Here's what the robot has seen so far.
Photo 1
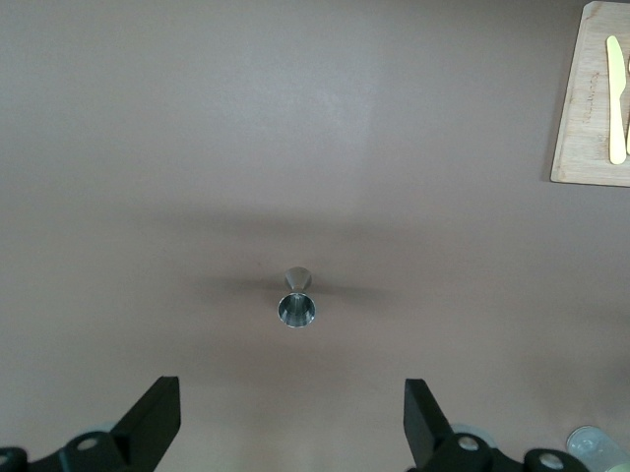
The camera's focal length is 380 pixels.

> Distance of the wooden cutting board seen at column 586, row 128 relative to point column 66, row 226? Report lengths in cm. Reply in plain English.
Roughly 76.1 centimetres in a straight line.
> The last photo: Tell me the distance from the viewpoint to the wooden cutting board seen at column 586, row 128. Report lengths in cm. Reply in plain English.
Somewhere near 53.5 centimetres.
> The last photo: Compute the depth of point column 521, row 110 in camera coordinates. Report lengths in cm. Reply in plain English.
It's roughly 54.2 centimetres from the lens.
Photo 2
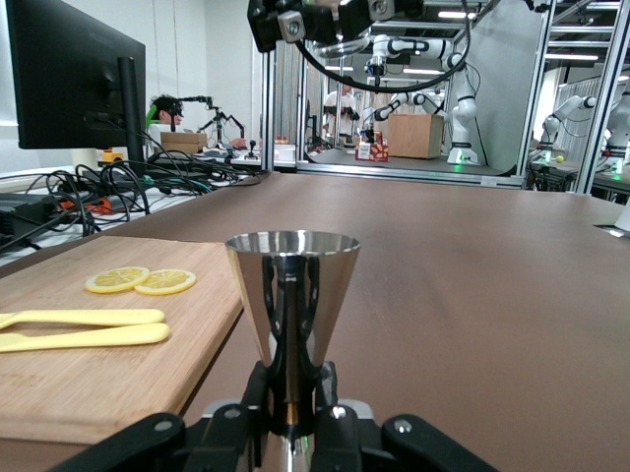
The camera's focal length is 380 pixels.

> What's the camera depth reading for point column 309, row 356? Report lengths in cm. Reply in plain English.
Close to 12.7 centimetres.
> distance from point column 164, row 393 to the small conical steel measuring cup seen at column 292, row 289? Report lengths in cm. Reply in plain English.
Best guess: 15.6 centimetres.
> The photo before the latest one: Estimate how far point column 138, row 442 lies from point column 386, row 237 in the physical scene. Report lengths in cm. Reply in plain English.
The distance is about 49.3 centimetres.
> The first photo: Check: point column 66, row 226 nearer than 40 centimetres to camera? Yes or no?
no
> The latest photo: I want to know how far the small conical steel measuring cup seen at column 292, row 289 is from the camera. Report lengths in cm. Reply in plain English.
The depth is 11.5 centimetres.
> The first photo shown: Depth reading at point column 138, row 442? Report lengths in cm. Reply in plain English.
Estimated at 12.1 centimetres.
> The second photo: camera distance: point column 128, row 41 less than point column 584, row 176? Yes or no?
yes
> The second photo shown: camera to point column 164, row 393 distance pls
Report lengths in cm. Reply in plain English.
The depth is 22.3 centimetres.
